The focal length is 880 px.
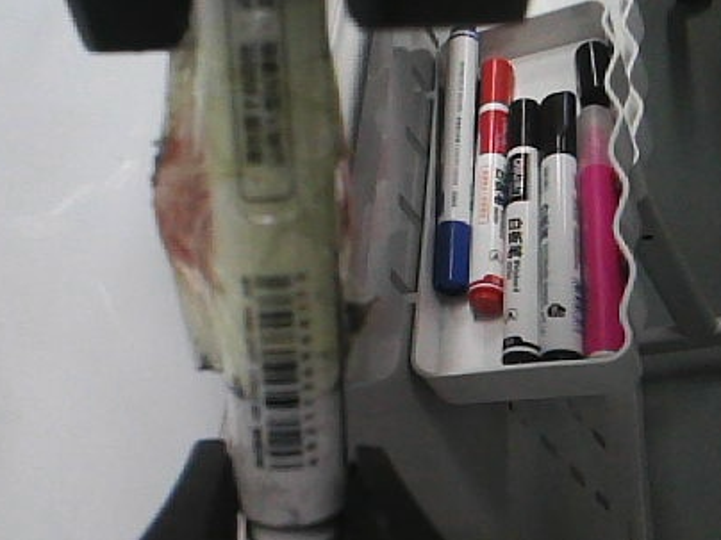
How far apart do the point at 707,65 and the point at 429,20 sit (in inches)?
55.56

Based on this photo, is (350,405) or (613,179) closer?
(350,405)

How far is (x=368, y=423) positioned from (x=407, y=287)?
0.250ft

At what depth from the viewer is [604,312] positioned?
35.3 centimetres

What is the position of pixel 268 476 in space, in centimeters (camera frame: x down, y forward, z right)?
(2.4, 10.1, -1.1)

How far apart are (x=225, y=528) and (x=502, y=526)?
0.358m

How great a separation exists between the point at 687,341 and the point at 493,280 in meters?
0.810

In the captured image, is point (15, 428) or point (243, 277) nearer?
point (243, 277)

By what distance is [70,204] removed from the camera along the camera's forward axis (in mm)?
212

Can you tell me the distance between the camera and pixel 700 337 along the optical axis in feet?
3.624

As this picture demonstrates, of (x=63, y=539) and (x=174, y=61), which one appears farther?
(x=63, y=539)

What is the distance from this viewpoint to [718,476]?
1039 millimetres

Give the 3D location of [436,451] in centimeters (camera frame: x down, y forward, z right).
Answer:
(7.7, 37.5, 3.2)

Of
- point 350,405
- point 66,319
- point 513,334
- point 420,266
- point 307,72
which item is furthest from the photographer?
point 420,266

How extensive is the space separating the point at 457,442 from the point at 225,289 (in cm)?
31.5

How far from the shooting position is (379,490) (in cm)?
9.9

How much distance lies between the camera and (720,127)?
130.4 cm

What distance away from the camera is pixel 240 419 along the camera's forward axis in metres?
0.101

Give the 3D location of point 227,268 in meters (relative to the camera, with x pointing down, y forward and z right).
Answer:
(0.000, 0.095, -0.015)

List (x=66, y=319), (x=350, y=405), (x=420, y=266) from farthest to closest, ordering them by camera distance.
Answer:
(x=420, y=266) > (x=350, y=405) > (x=66, y=319)

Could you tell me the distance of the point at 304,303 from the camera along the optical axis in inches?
3.83

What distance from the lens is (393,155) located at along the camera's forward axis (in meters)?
0.397
